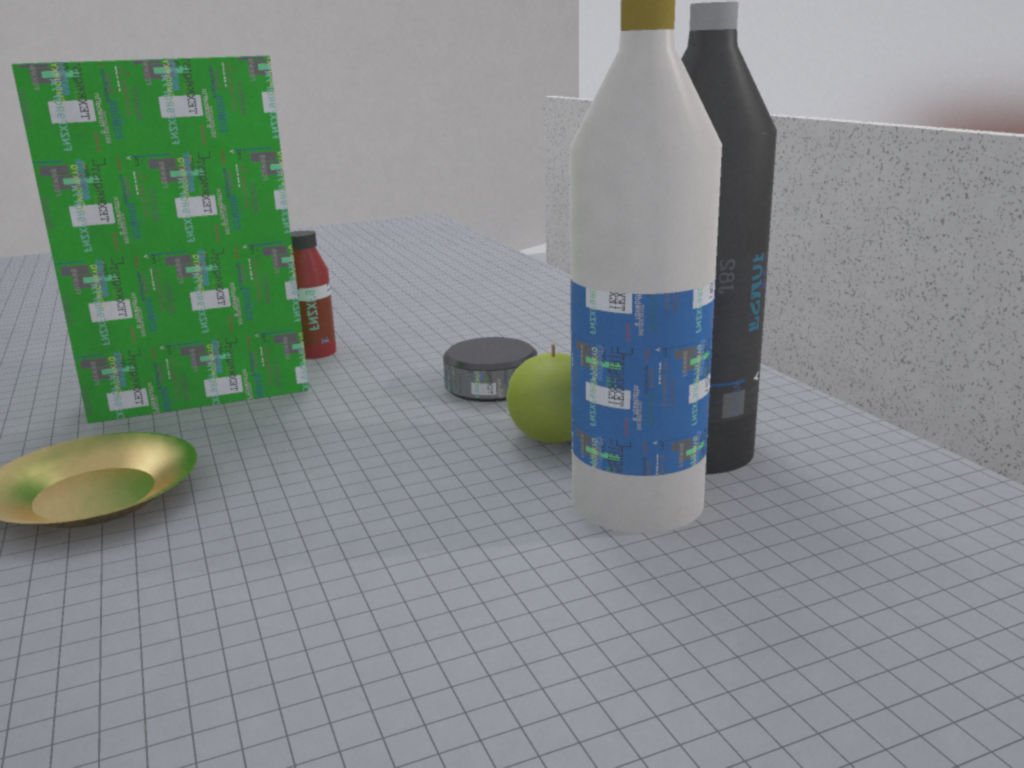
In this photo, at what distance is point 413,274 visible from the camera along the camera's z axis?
1236 millimetres

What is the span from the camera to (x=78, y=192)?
704mm

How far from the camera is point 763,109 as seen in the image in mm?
574

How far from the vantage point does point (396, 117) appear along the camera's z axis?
475.0 centimetres

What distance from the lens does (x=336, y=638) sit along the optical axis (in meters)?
0.474

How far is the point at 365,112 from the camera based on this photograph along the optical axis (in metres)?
4.588

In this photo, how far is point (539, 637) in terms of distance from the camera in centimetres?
46.9

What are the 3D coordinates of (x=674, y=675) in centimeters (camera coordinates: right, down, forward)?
(7.9, 14.2, 43.8)

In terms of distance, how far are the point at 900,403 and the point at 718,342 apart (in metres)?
0.493

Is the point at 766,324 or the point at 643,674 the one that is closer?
the point at 643,674

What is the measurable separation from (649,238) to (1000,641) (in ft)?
0.903

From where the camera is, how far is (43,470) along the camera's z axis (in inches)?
25.72

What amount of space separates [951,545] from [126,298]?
25.12 inches

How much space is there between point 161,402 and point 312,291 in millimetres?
185

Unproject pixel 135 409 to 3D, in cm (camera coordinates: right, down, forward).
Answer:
(-32.3, 2.2, 77.2)

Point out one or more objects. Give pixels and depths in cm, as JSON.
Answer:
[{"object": "can", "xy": [484, 367], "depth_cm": 76.9}, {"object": "plate", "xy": [92, 478], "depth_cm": 65.4}]

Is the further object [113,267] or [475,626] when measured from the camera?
[113,267]

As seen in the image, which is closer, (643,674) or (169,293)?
(643,674)
